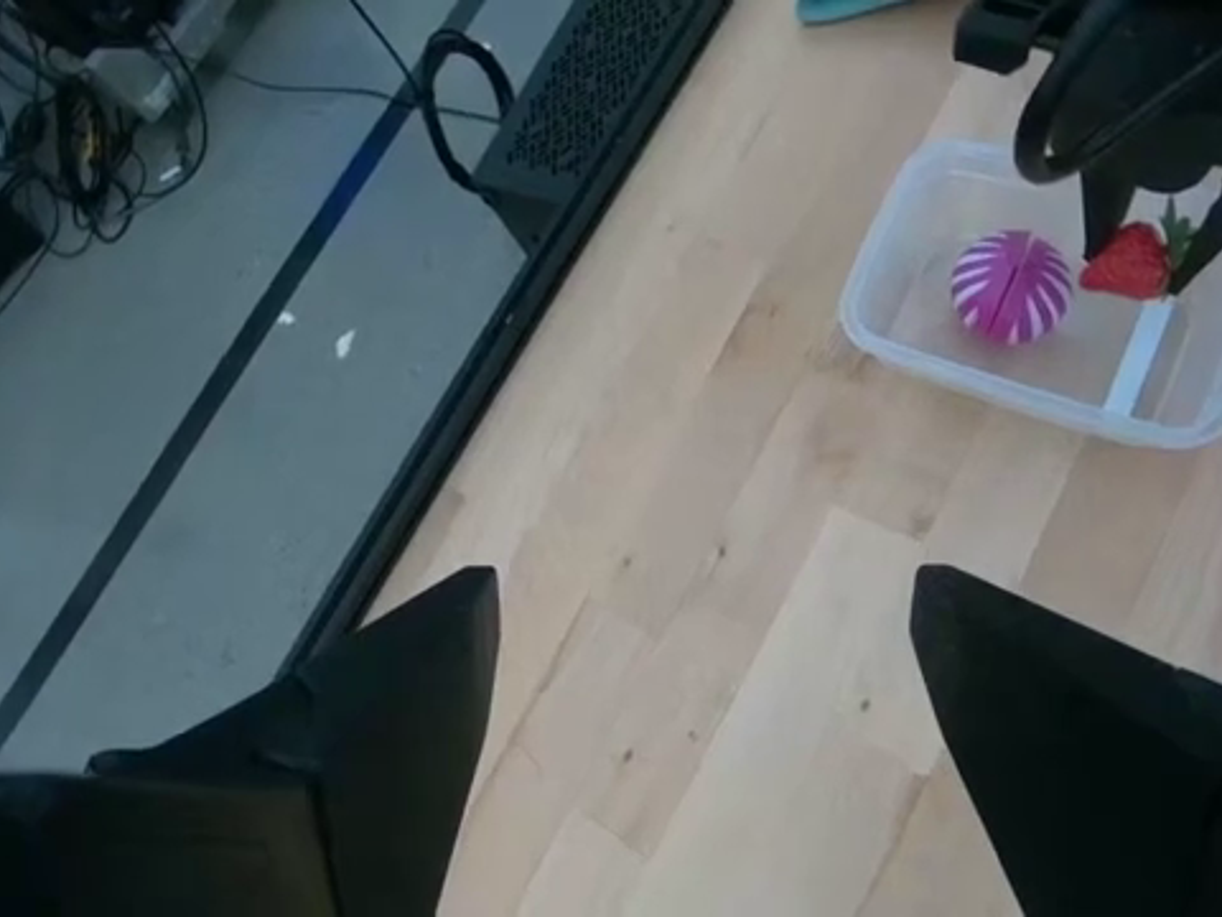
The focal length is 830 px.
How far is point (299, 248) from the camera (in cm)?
182.0
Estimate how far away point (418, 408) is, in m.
1.592
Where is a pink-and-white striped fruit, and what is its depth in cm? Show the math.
Location: (1014, 278)
Opposite edges: (987, 237), (1037, 338)
Apparent span = √((1037 - 987)² + (338 - 237)²) = 113 px
Actual span ≈ 5.4 cm
Distance = focal length × actual span / apparent span = 830 × 5.4 / 113 = 39.7 cm
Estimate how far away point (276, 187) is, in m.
1.904
